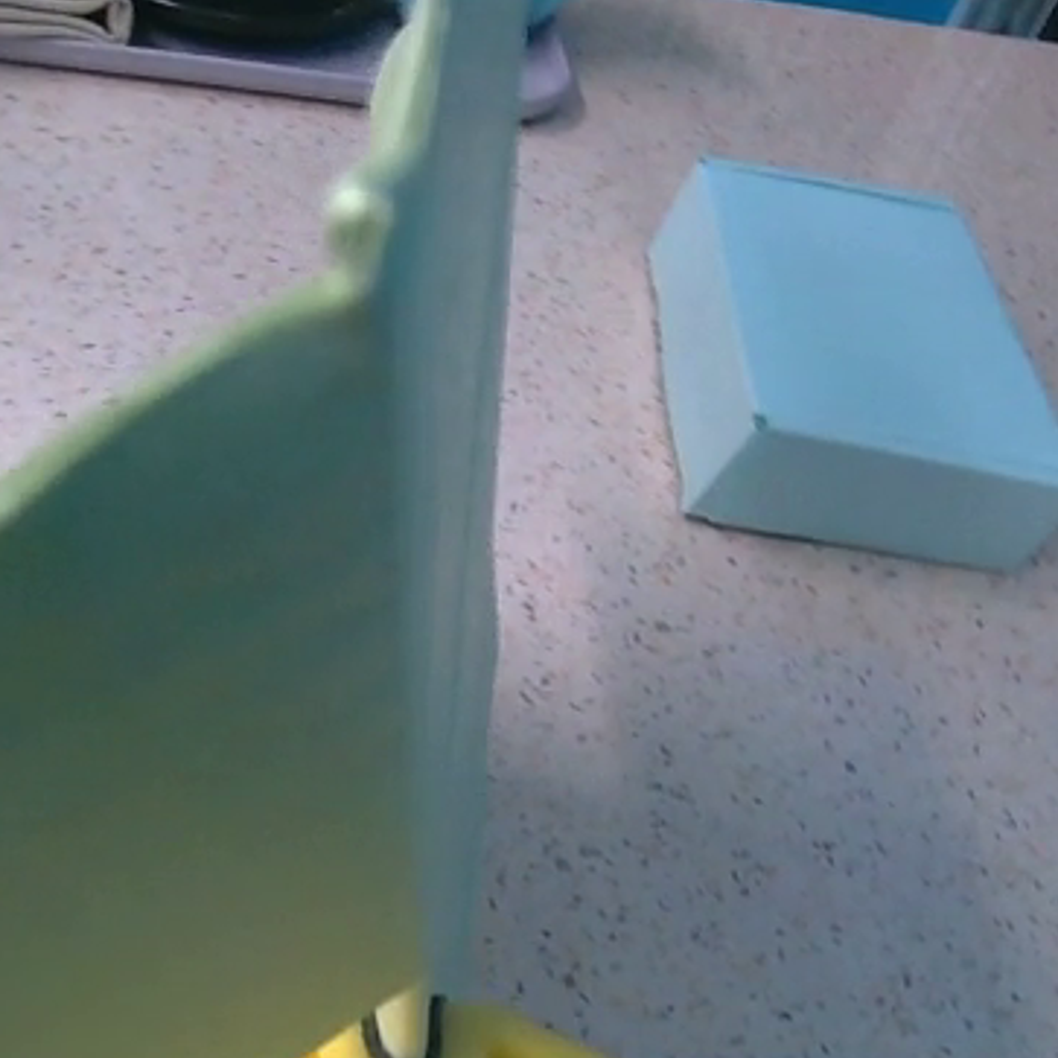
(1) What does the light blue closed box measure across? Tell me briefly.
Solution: Maybe 12 cm.
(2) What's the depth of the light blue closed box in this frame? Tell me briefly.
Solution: Somewhere near 34 cm.
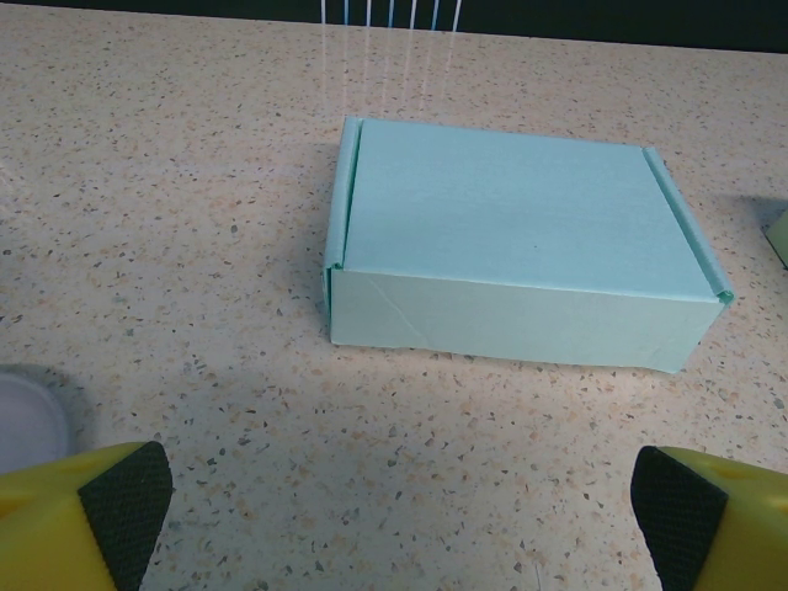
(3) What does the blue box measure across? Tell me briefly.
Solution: Maybe 15 cm.
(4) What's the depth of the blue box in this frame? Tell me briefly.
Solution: Somewhere near 18 cm.
